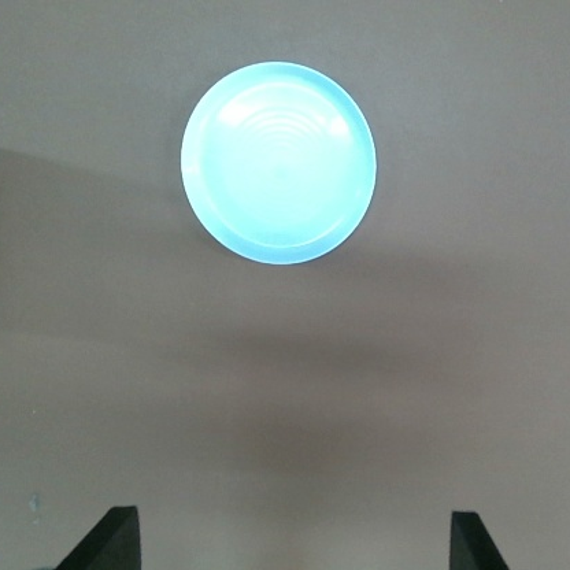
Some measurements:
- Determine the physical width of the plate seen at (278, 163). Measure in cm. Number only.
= 18.7
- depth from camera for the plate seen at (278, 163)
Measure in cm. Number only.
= 51.9
